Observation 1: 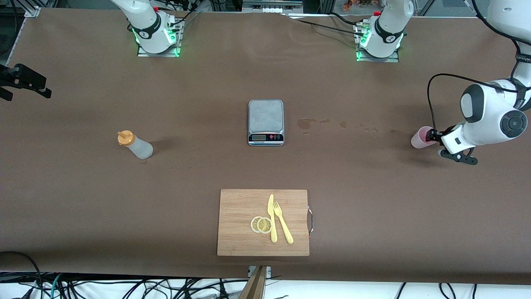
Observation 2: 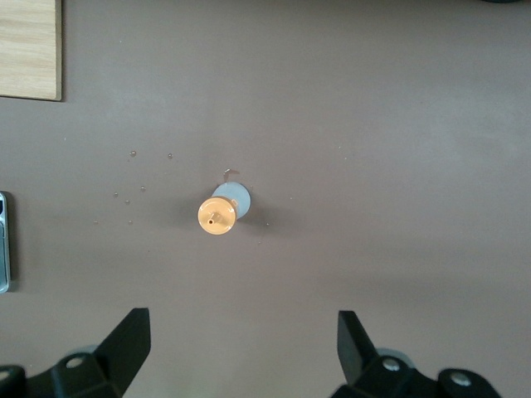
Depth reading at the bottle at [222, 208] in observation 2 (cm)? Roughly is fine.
About 45 cm
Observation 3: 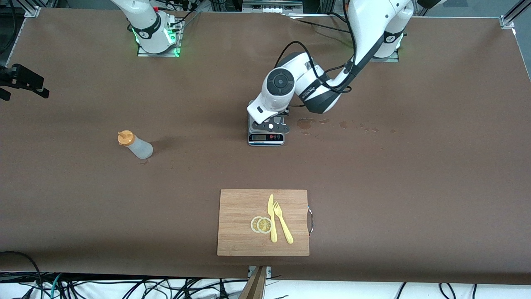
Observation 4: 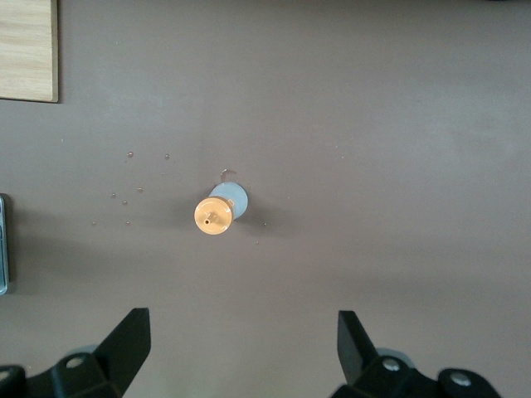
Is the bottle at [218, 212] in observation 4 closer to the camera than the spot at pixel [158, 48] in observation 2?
Yes
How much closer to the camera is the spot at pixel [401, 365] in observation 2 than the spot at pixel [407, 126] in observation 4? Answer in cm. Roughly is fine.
48 cm
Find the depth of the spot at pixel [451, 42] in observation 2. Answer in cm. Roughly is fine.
About 56 cm
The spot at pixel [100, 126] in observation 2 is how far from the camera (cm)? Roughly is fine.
About 59 cm
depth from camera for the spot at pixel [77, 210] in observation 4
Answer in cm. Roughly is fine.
About 62 cm
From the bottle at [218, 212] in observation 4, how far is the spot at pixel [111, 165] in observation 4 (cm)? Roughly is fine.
About 29 cm
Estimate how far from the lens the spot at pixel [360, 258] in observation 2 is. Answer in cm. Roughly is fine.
About 62 cm
